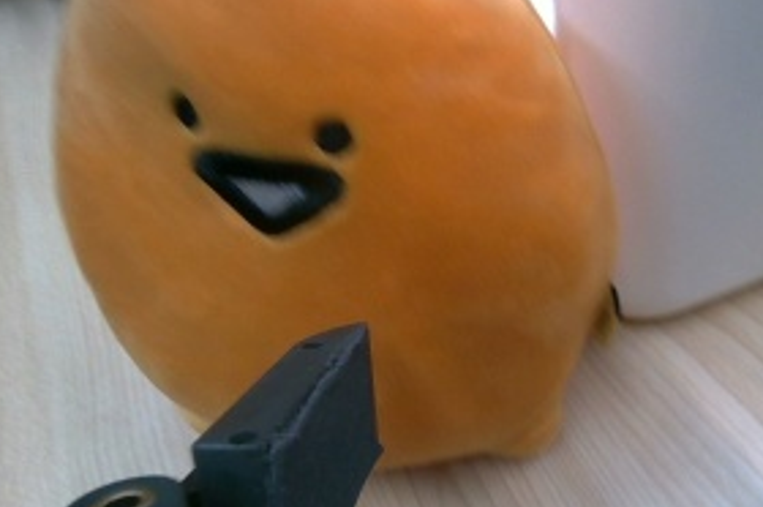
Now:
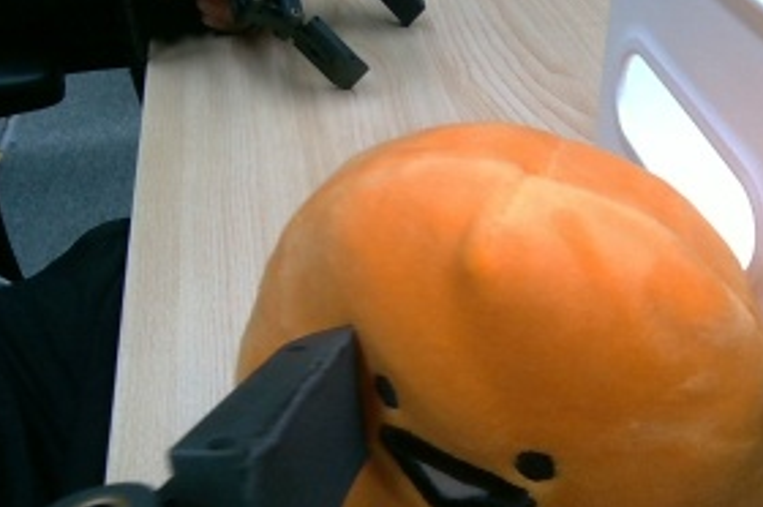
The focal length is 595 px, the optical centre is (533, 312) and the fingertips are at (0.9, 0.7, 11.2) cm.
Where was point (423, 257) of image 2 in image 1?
out of view
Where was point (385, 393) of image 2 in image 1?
[185, 113]
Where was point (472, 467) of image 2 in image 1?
[280, 164]
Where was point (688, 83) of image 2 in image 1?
out of view
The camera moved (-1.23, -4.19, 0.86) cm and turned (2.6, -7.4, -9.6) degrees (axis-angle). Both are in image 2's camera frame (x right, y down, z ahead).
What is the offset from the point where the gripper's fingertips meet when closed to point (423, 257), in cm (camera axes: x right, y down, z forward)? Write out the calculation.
Same point in image 1: out of view, so can't triangulate
Estimated depth ~ 8.1 cm
Right of the camera = (x - centre x) * depth / focal length = (423 - 533) * 8.1 / 595 = -1.5 cm
Down from the camera = (y - centre y) * depth / focal length = (257 - 312) * 8.1 / 595 = -0.7 cm
Offset = (right, down, depth) - fingertips = (-1.5, -0.7, 8.1) - (0.9, 0.7, 11.2) = (-2.4, -1.4, -3.1) cm
Between the fingers? no
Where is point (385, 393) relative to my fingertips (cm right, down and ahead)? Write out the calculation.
Same point in image 1: (185, 113)
Lens distortion: small
With the camera's turn undone = (185, 113) rotated by (-2.6, 7.4, 9.6) degrees = (318, 108)
Disparity in y = 108 - 393 = -285 px
Pixels from centre = 108 - 312 = -204 px
Depth = (focal length * move down - pixels from centre * move ahead) / disparity = (595 * (-4.19) - (-204) * 0.86) / (-285) = (-2493.05 - (-175.44)) / (-285) = -2317.61 / (-285) = 8.1 cm
Right of the camera = (x - centre x) * depth / focal length = (385 - 533) * 8.1 / 595 = -2.0 cm
Down from the camera = (y - centre y) * depth / focal length = (393 - 312) * 8.1 / 595 = 1.1 cm
Offset = (right, down, depth) - fingertips = (-2.0, 1.1, 8.1) - (0.9, 0.7, 11.2) = (-2.9, 0.4, -3.1) cm
Between the fingers? maybe
